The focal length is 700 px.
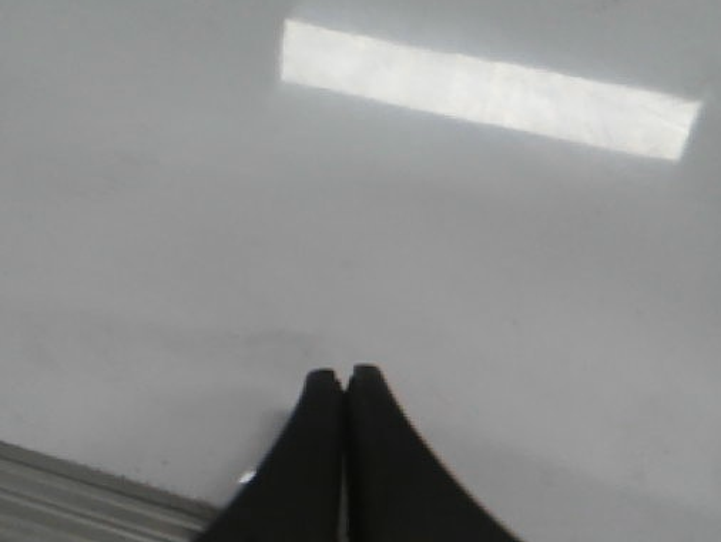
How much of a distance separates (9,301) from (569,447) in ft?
0.41

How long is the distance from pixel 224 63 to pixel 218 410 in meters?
0.08

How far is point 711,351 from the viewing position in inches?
6.34

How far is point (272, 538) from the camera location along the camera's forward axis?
0.07m

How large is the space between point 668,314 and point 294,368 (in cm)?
8.5

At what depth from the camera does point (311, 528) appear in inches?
2.82

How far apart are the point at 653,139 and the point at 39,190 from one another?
0.471 ft

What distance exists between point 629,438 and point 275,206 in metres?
0.09

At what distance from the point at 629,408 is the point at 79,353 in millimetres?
120

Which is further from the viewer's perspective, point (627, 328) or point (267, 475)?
point (627, 328)

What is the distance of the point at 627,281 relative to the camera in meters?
0.16

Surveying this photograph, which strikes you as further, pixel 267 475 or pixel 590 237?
pixel 590 237

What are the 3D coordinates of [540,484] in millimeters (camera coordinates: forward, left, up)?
(151, -38, -45)

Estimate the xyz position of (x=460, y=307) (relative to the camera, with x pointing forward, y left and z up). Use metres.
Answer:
(0.156, -0.022, -0.008)

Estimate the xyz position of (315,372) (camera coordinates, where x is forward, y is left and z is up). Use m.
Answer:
(0.109, 0.007, -0.016)

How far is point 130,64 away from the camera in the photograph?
0.543ft

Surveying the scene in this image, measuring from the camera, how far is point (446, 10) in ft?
0.56

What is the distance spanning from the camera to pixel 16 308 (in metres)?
0.15

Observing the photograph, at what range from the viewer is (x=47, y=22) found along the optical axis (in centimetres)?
16.6

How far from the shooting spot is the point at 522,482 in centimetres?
15.1
